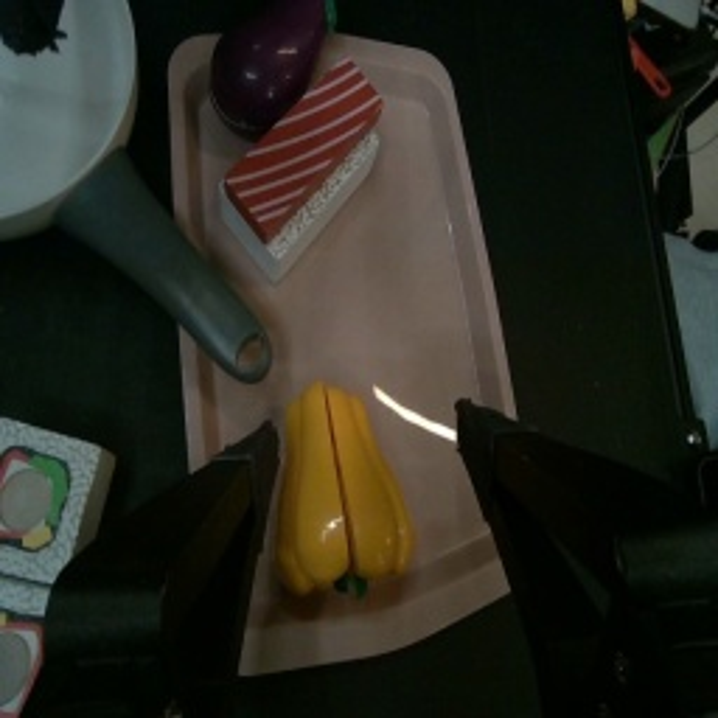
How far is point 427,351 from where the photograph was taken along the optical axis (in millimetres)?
237

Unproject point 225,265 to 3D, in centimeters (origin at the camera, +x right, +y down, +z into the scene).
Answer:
(-6.8, -3.7, 22.1)

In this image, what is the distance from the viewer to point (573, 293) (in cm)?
27.3

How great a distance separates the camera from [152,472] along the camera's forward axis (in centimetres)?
19.2

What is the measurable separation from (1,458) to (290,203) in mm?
139

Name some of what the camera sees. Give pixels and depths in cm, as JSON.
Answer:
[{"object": "layered cake slice", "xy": [301, 161], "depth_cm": 21.6}, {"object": "pink tray", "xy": [450, 256], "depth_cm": 25.2}, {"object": "yellow bell pepper", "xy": [343, 497], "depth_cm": 16.7}]

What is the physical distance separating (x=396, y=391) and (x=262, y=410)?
0.226ft

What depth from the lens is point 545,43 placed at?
12.33 inches

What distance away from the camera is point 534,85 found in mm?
301

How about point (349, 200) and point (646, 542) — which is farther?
point (349, 200)

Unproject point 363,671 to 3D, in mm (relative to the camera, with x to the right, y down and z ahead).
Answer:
(1, 104, 195)

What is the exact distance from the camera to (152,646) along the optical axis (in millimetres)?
68

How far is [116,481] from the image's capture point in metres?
0.19

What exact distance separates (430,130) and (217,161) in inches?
4.90

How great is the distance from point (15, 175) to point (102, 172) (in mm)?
48

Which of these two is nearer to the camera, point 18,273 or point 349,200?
point 18,273

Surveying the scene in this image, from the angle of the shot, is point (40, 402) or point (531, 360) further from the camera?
point (531, 360)

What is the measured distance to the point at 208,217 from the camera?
8.83 inches
